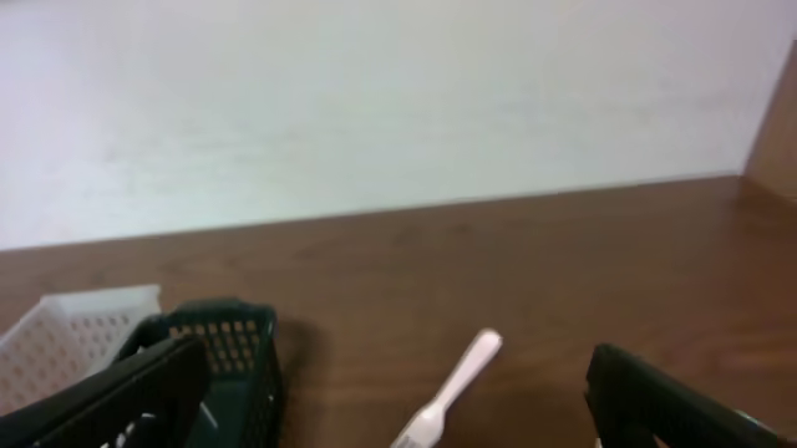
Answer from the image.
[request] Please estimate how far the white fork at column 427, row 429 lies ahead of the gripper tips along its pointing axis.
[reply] 15.6 cm
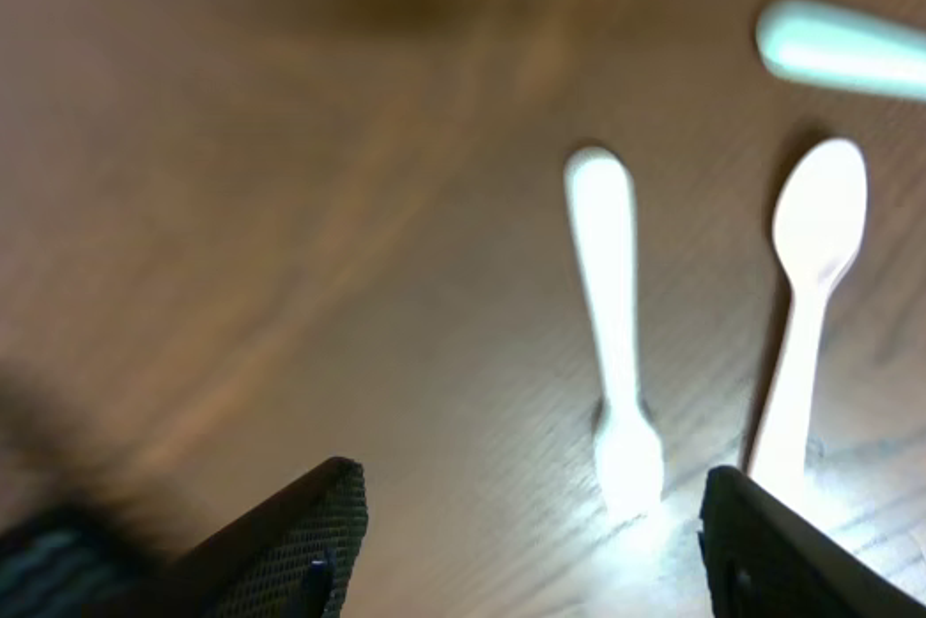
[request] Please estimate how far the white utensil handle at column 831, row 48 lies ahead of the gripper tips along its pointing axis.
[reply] 14.9 cm
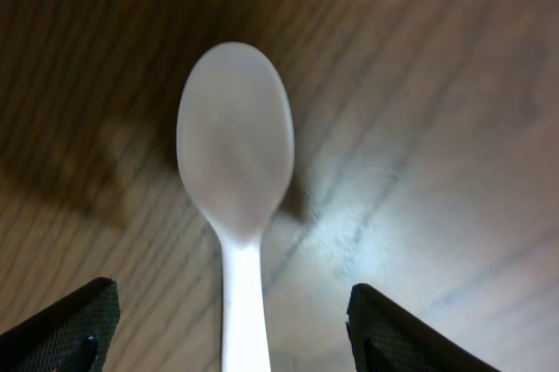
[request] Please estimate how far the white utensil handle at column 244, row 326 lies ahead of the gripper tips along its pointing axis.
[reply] 2.3 cm
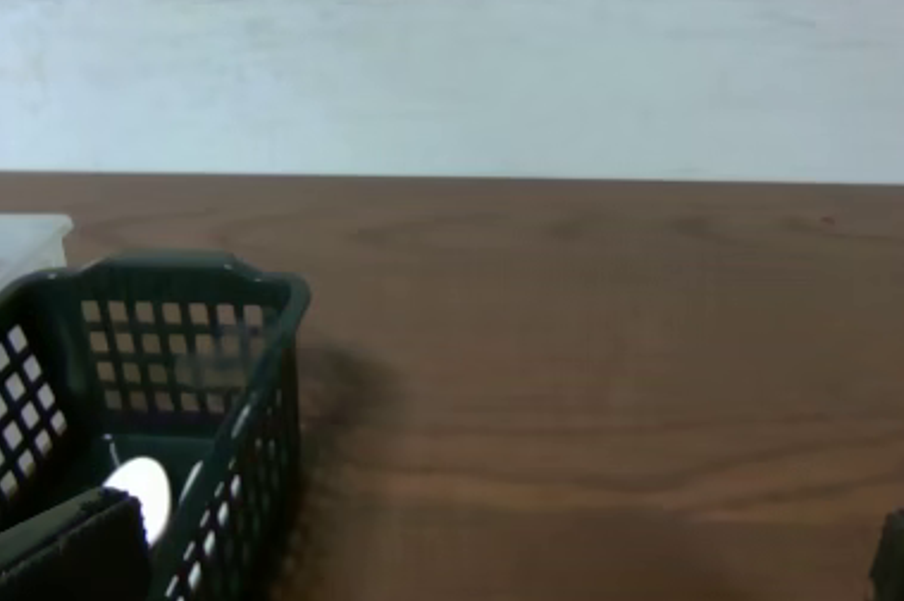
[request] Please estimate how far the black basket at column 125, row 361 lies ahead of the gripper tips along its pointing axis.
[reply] 21.7 cm
